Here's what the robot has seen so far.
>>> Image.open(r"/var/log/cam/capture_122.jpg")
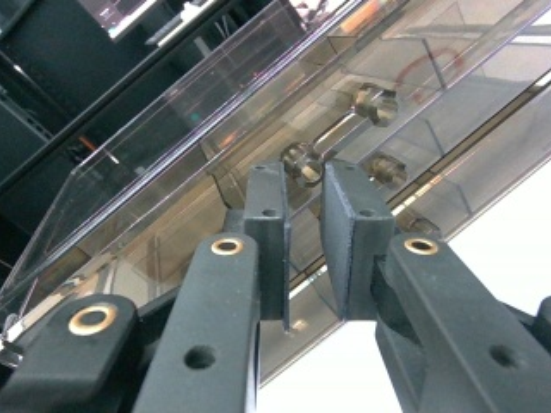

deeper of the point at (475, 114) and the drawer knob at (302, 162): the point at (475, 114)
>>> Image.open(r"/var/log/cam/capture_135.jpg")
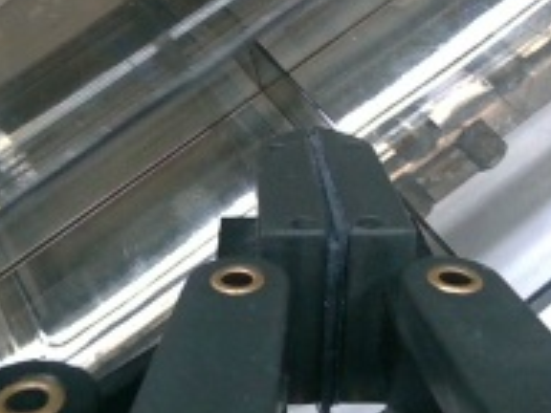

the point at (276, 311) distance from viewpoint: 7.1 cm
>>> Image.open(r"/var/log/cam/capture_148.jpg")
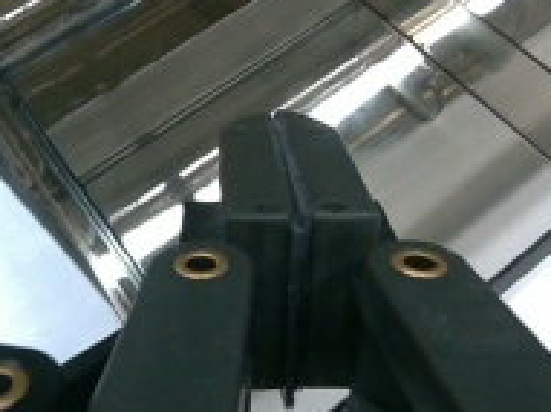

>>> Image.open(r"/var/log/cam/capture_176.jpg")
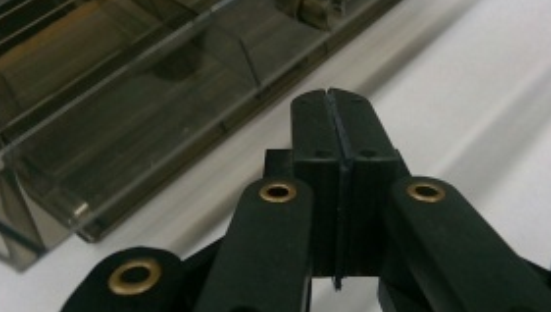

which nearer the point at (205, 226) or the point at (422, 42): the point at (205, 226)
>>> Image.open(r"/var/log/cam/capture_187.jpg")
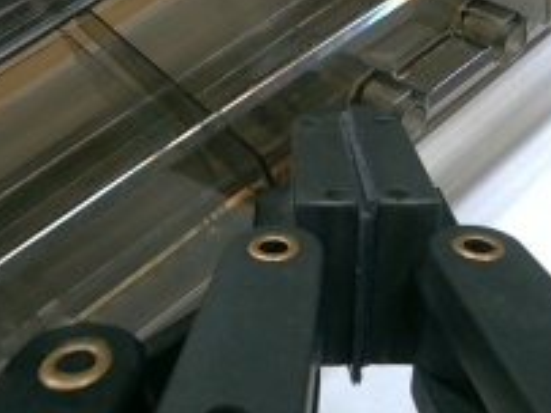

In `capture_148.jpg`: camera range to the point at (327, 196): 8.8 cm
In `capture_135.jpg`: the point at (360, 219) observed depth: 8.5 cm
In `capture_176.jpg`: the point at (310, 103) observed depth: 11.2 cm
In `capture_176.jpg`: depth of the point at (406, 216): 7.0 cm
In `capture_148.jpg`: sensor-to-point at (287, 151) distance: 10.2 cm
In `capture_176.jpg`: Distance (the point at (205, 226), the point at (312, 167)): 11.3 cm
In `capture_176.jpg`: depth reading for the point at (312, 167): 8.4 cm
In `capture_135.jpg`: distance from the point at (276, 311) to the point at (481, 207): 12.6 cm
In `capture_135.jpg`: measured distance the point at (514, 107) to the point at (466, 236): 4.6 cm
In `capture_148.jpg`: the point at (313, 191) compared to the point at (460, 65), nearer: the point at (313, 191)
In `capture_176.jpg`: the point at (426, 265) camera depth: 6.3 cm
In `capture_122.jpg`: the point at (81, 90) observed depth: 163.0 cm
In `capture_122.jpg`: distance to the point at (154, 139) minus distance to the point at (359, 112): 10.1 cm
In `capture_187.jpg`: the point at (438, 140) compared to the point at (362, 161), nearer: the point at (362, 161)
